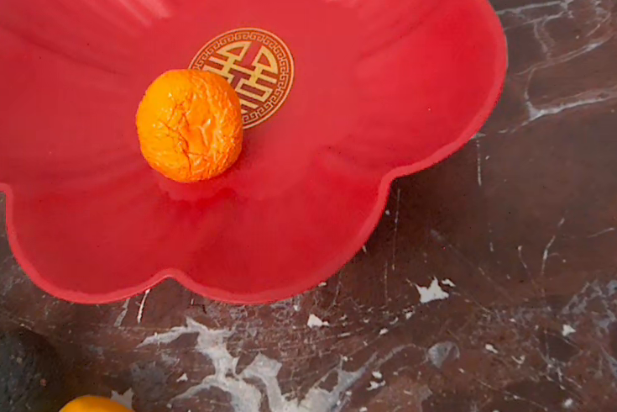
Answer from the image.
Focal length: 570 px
Query: If this photo were rotated a quarter turn anticlockwise, which part would the orange ball end up in, top or bottom?
Result: bottom
Query: Which way should the wrist camera pan, left or right, to bring the orange ball to the middle of the image?
Result: left
